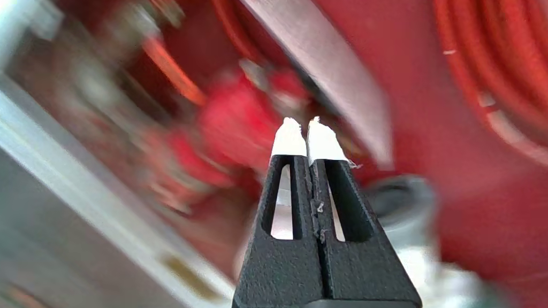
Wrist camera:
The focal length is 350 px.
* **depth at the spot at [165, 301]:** 0.50 m
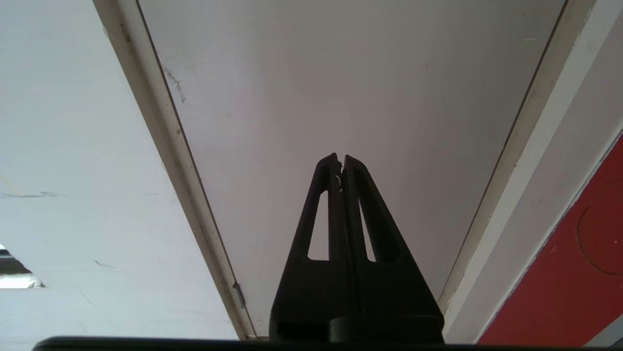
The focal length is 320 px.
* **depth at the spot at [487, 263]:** 0.63 m
